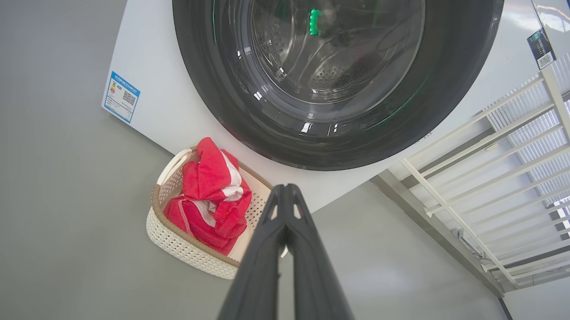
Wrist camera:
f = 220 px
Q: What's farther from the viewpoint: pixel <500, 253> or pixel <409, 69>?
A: pixel <500, 253>
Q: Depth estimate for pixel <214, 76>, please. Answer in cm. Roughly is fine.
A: 40 centimeters
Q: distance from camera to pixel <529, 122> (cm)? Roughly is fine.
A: 124 centimeters
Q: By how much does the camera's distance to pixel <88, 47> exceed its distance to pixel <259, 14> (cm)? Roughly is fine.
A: 23 centimeters
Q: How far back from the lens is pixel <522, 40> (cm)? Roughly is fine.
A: 33 centimeters
